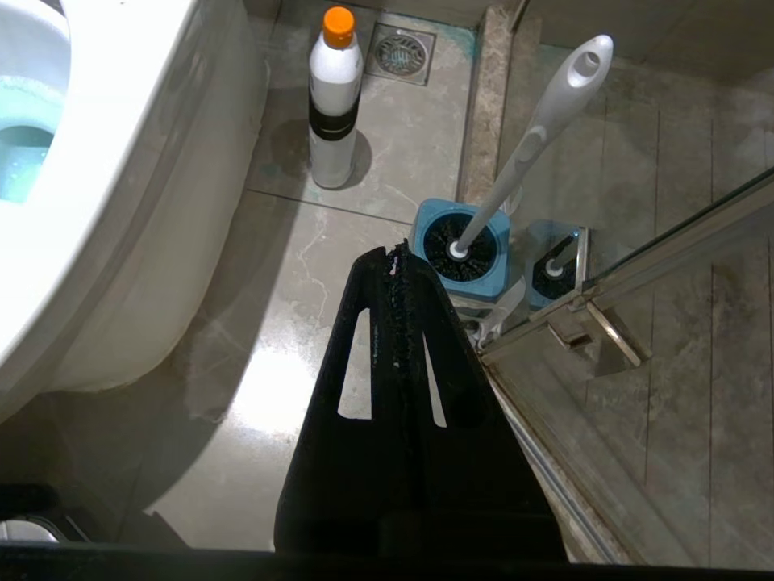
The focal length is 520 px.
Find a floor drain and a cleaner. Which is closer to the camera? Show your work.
Floor drain: pixel (400, 53), depth ≈ 80.9 cm
Cleaner: pixel (334, 97), depth ≈ 55.5 cm
Depths: 55.5 < 80.9
Closer to the camera: cleaner
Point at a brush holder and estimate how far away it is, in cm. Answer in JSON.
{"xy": [463, 251], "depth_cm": 54.8}
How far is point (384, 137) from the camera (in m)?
0.771
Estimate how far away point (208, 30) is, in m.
0.363
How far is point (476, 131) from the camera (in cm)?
73.3
